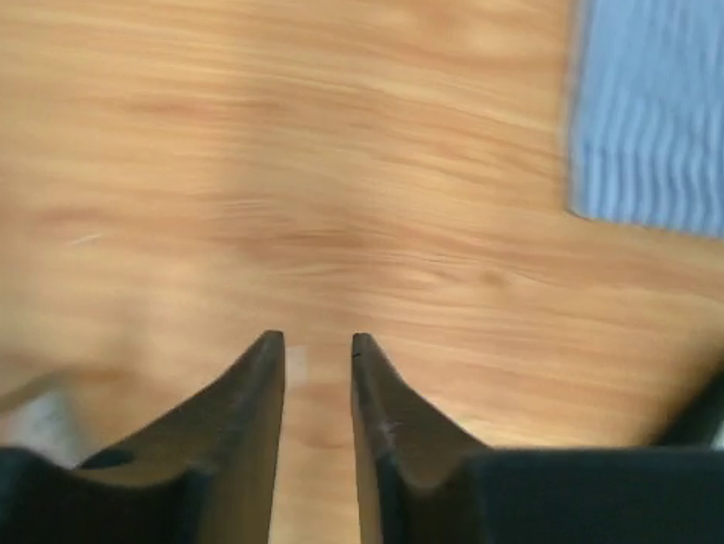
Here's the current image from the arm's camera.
Estimate depth: the spot at (171, 17). Measure in cm.

37.2 cm or so.

Length of the straight line joining the spot at (402, 157) and the spot at (678, 375)? Measure in cm.

My estimate is 21.3 cm.

Estimate the camera's range to the spot at (402, 157). Measure in cm.

Depth: 37.0 cm.

In this picture, how far from the camera is the spot at (678, 375)? Measure in cm.

Close to 36.6 cm.

How far from the spot at (442, 322) is the spot at (171, 17)? Measure in cm.

~25.6 cm

